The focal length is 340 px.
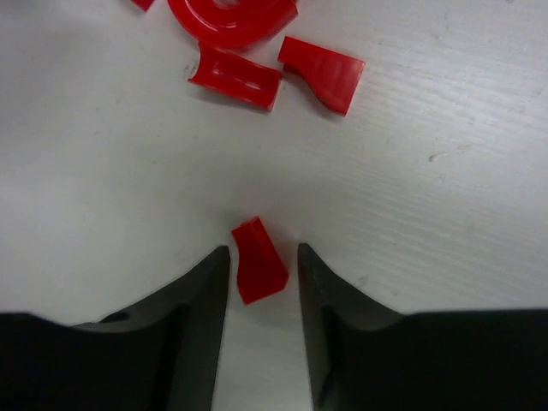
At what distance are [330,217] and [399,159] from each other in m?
0.038

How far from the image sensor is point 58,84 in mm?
161

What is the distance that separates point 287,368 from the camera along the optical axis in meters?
0.165

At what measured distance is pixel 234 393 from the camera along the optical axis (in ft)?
0.565

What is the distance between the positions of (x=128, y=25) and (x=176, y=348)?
0.145m

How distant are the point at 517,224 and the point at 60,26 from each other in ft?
0.722

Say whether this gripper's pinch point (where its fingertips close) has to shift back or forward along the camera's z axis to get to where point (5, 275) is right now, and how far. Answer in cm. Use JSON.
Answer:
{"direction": "forward", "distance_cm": 3.6}

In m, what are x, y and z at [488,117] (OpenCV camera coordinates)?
(0.084, -0.035, 0.131)

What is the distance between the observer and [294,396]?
6.55 inches

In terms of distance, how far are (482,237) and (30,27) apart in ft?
0.741

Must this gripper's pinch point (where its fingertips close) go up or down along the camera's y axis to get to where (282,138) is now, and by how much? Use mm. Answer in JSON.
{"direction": "up", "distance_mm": 49}

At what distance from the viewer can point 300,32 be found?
0.454 feet

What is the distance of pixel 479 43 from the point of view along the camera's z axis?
0.420 feet

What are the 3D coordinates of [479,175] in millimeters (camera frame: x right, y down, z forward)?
(82, -13, 135)

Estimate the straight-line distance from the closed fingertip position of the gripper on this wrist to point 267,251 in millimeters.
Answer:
2

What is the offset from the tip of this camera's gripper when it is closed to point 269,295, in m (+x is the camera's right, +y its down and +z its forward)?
(0.002, 0.022, 0.011)

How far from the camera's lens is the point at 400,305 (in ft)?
0.491

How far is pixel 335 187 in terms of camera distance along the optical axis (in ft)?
0.480

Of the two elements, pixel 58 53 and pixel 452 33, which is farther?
pixel 58 53

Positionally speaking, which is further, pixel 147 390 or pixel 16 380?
pixel 147 390

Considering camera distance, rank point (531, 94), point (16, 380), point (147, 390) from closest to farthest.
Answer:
point (16, 380), point (147, 390), point (531, 94)

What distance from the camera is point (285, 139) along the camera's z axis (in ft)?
0.481

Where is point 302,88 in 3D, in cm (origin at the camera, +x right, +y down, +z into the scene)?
(1.1, -5.0, 14.2)

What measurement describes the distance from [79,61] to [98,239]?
8.6cm

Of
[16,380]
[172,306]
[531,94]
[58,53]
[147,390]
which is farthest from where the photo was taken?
[58,53]

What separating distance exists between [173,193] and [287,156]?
57 millimetres

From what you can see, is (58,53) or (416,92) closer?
(416,92)
